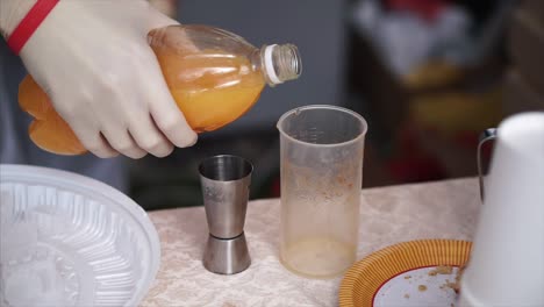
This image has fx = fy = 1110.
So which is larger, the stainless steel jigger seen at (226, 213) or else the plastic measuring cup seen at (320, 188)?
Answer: The bigger one is the plastic measuring cup.
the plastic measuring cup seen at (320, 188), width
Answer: 0.062 meters, roughly.
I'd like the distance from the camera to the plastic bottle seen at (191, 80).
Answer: It's about 0.865 meters away.
